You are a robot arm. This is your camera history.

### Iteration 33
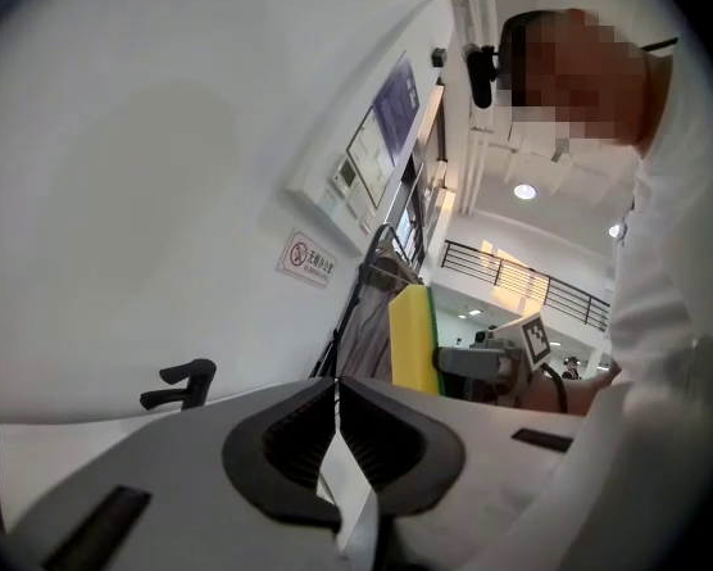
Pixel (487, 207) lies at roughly 4.241m from the camera.
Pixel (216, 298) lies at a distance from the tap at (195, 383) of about 0.170m.
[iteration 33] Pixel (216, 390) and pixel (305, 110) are 0.731m apart.

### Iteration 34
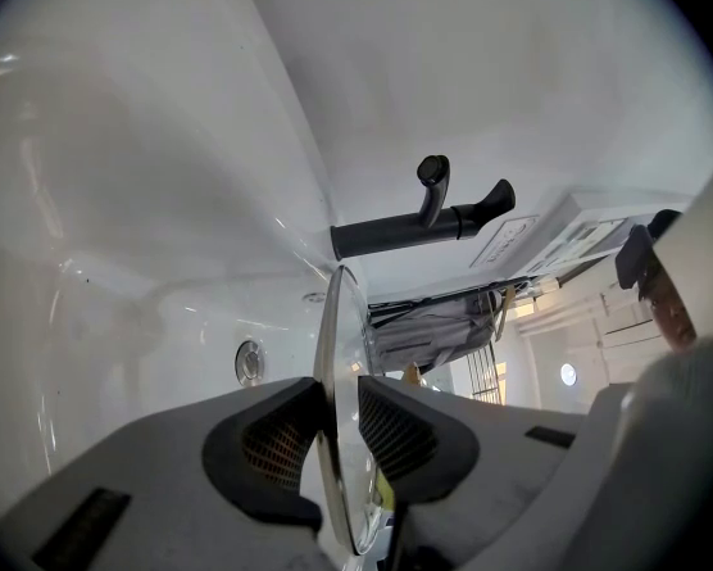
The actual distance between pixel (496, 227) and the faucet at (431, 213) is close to 0.333m.
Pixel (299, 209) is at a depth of 0.129m.
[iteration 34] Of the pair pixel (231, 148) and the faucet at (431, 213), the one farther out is the faucet at (431, 213).
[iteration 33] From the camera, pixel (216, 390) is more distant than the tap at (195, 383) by 0.133m.
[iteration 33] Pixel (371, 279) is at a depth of 0.995m.
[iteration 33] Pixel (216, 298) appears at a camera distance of 0.334m.
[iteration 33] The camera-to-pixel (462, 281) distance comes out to 4.197m.
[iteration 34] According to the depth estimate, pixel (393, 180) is 0.238m from the camera.
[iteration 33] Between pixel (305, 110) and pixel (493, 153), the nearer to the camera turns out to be pixel (305, 110).
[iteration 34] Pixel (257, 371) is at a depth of 0.204m.
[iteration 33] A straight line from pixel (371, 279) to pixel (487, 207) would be 5.028m long.
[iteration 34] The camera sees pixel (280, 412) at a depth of 0.063m.
